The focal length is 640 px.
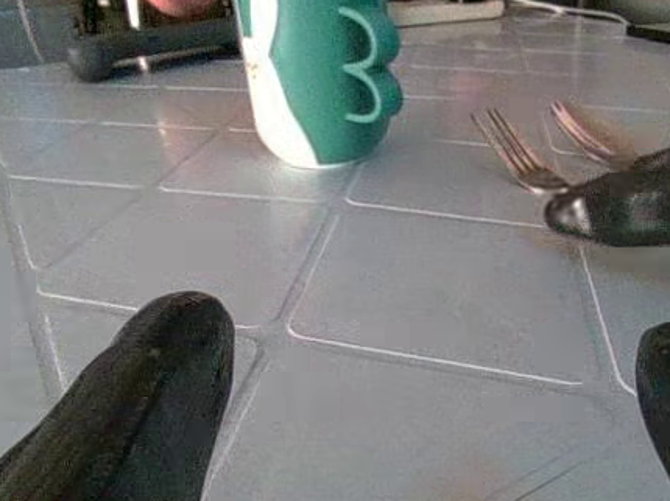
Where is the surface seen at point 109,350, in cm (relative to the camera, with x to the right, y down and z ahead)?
(-2.8, 1.3, 8.1)

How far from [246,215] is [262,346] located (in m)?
0.110

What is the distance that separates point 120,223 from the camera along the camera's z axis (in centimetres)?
30.8

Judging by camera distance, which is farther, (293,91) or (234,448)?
(293,91)

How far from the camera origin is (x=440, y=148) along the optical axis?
1.218 ft

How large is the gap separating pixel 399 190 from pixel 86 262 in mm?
147

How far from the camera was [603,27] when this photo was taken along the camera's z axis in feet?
2.446

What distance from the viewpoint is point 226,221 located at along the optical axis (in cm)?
30.1

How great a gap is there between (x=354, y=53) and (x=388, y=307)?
14.8 centimetres

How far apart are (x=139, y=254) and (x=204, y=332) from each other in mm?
196

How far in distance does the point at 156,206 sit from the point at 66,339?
11.7 centimetres

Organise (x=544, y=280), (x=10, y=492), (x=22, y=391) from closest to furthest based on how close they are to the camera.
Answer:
1. (x=10, y=492)
2. (x=22, y=391)
3. (x=544, y=280)

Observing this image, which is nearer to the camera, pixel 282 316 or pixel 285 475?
pixel 285 475

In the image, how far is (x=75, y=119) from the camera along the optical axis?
48.9cm

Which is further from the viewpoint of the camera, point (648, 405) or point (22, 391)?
point (22, 391)

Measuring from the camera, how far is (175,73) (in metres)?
0.608

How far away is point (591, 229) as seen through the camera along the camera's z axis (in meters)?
0.242

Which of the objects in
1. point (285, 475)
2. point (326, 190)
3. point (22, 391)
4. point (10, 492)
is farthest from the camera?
point (326, 190)

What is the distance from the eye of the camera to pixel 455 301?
0.736 ft

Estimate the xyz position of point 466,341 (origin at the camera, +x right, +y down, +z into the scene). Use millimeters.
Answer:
(43, 30, 202)

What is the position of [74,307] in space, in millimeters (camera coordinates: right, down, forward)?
(-95, 21, 240)

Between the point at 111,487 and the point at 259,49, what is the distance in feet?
0.980

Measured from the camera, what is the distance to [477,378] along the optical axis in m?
0.185
